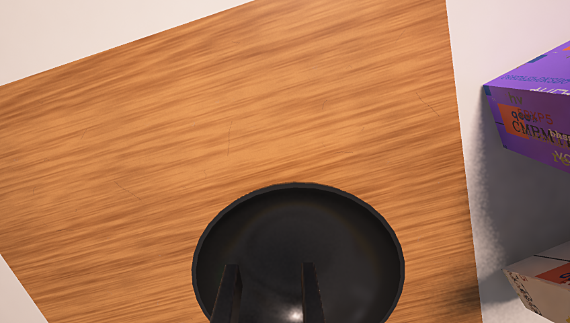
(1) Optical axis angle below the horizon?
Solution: Roughly 72°.
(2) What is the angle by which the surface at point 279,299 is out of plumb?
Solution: Roughly 61°.
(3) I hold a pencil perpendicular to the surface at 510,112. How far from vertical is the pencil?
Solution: Roughly 90°.
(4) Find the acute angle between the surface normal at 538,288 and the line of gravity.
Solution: Roughly 90°.
